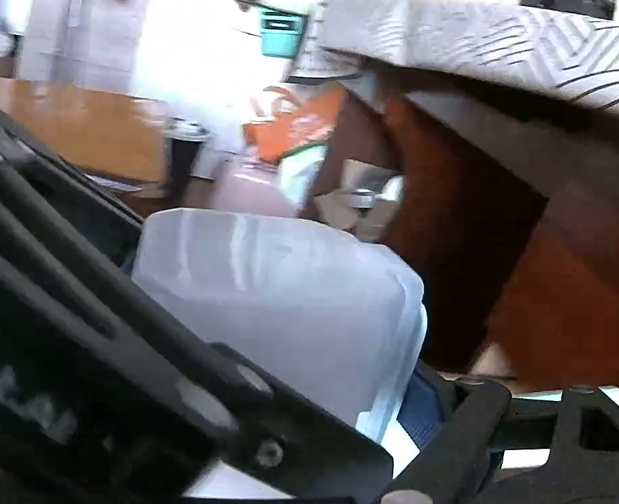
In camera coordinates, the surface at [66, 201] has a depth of 14.9 centimetres.
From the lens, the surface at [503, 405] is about 9.1 centimetres away.
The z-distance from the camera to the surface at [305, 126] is 152.4 centimetres.
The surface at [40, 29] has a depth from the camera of 168.2 centimetres.
